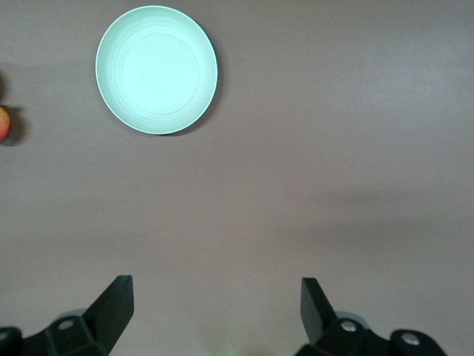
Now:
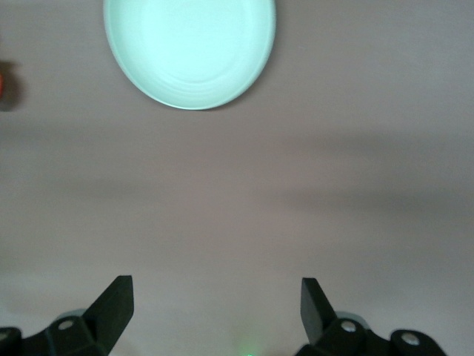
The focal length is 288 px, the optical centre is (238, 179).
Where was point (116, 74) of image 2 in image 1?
[102, 112]
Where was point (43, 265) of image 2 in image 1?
[33, 284]
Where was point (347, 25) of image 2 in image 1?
[272, 68]
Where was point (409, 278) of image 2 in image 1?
[353, 263]
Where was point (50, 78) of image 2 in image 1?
[50, 118]
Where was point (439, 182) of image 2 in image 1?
[359, 178]
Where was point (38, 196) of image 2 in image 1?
[33, 218]
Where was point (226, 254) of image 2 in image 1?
[197, 256]
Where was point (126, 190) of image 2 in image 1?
[110, 205]
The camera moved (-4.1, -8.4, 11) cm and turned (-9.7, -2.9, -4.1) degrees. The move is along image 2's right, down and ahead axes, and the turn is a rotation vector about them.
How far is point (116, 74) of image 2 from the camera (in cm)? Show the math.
Same point in image 1: (102, 112)
Lens distortion: small
With the camera's turn undone = (102, 112) rotated by (9.7, 2.9, 4.1) degrees = (119, 51)
Shift in y = 51 - 74 = -23 px
Pixels from centre = 51 - 179 = -128 px
Depth = (focal length * move down - pixels from centre * move ahead) / shift = (288 * (-8.4) - (-128) * 11) / (-23) = (-2419.2 - (-1408)) / (-23) = -1011.2 / (-23) = 44.0 cm
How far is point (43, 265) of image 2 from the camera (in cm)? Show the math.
Same point in image 1: (33, 284)
Lens distortion: small
With the camera's turn undone = (33, 284) rotated by (9.7, 2.9, 4.1) degrees = (57, 216)
Shift in y = 216 - 265 = -49 px
Pixels from centre = 216 - 179 = 37 px
Depth = (focal length * move down - pixels from centre * move ahead) / shift = (288 * (-8.4) - 37 * 11) / (-49) = (-2419.2 - 407) / (-49) = -2826.2 / (-49) = 57.7 cm
